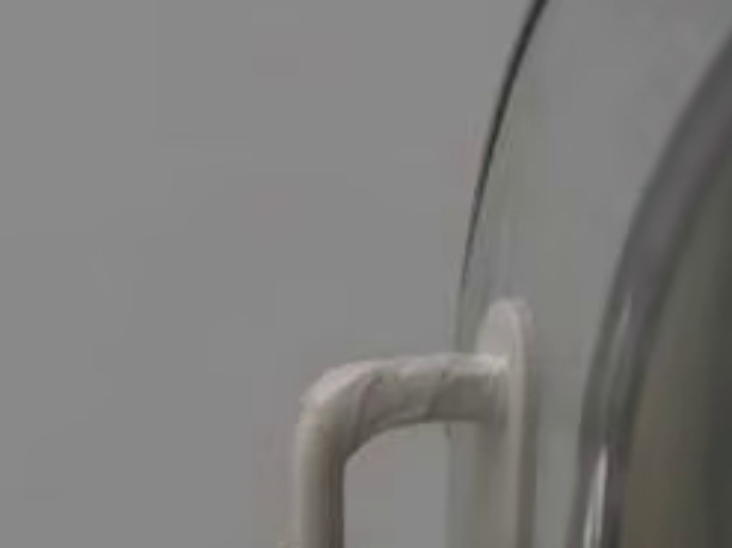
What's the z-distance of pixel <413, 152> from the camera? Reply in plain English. In camera coordinates, pixel <413, 152> has a depth of 66.4 cm.
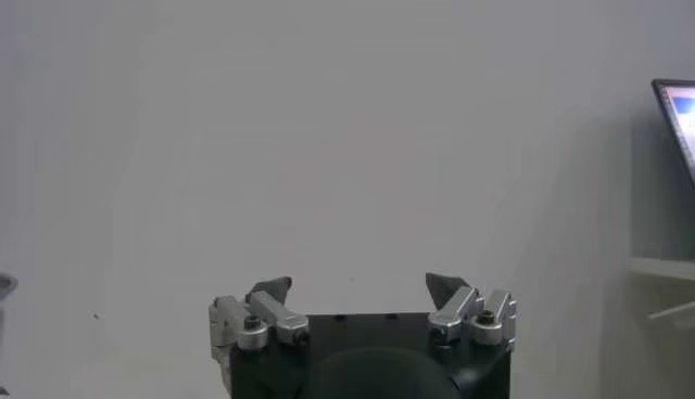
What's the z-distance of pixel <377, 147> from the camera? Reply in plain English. In camera coordinates, pixel <377, 147> has a depth of 49.2 cm.
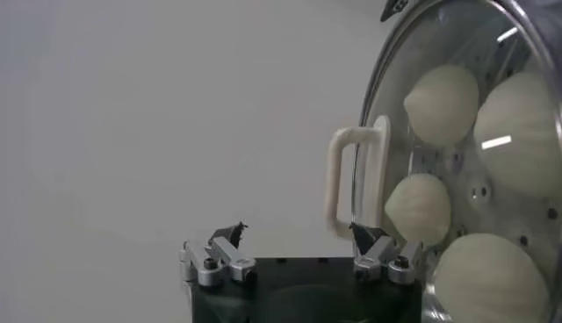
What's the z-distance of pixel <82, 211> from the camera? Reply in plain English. In camera coordinates, pixel <82, 211> has a depth of 58.0 cm.
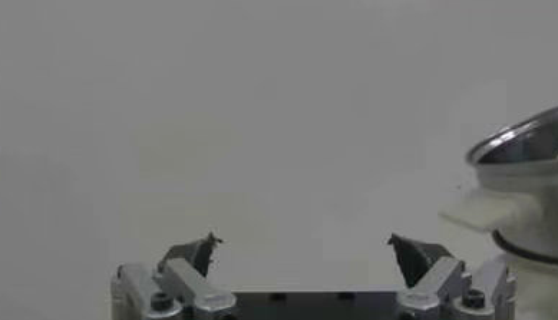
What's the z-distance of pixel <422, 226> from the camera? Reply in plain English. In camera coordinates, pixel <422, 226> has a depth of 63.7 cm.
